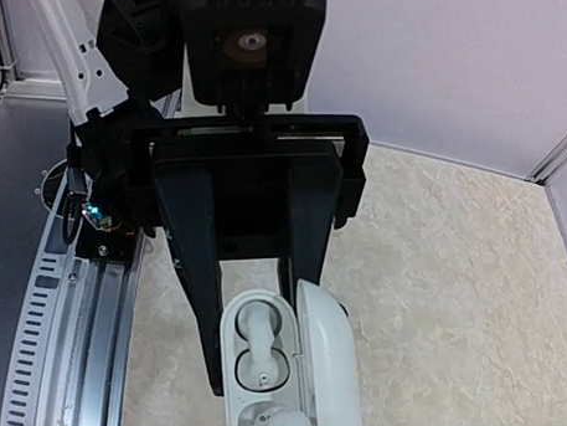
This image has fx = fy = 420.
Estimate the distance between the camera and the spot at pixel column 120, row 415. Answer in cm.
36.7 cm
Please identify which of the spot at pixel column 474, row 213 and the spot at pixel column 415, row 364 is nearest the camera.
the spot at pixel column 415, row 364
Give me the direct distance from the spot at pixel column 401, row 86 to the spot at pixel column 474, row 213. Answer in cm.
23.7 cm
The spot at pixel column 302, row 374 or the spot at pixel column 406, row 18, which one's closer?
the spot at pixel column 302, row 374
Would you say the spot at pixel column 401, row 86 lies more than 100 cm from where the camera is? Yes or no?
no
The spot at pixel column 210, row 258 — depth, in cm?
13.6 cm
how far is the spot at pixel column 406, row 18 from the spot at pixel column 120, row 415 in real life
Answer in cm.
60.5 cm
